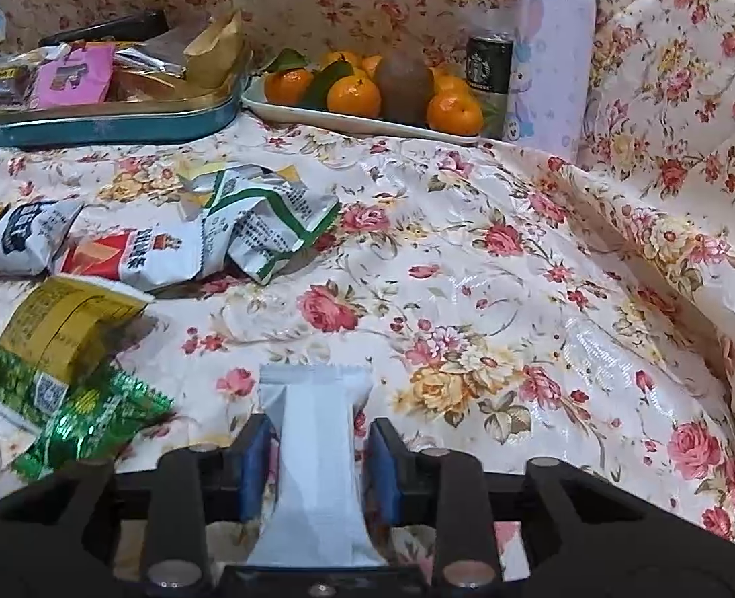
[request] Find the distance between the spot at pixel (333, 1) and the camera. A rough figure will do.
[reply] Looks like 403 millimetres.
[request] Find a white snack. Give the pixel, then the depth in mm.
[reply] (316, 475), 114 millimetres
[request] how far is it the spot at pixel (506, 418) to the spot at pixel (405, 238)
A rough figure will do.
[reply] About 118 millimetres apart.
